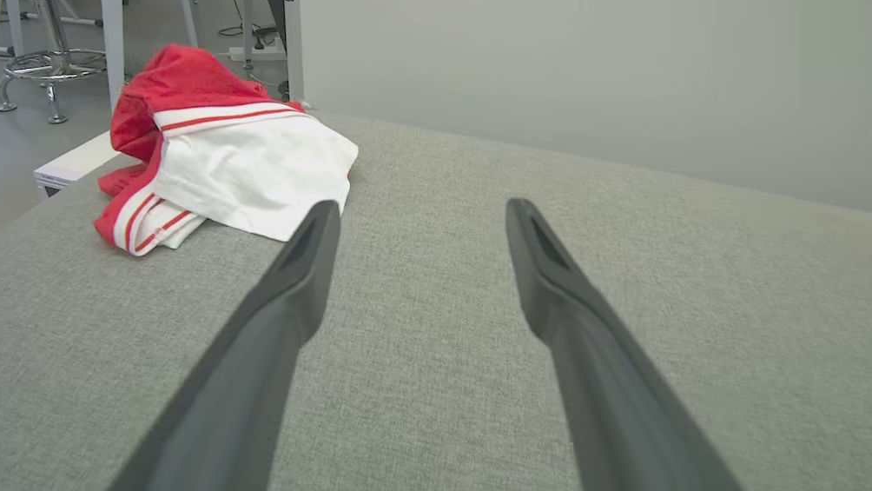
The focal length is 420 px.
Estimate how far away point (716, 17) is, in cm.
54.8
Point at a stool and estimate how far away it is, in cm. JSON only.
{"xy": [56, 65], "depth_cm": 122.8}
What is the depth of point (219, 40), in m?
1.857
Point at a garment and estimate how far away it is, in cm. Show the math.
Position in the image: (246, 161)
Opposite edges: (111, 140), (347, 190)
Span in pixels = sqrt((347 - 111)^2 + (190 - 140)^2) = 241 px
Actual span: about 18.1 cm
Depth = focal length * actual span / span in pixels = 420 * 18.1 / 241 = 31.5 cm
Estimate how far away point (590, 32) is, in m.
0.602
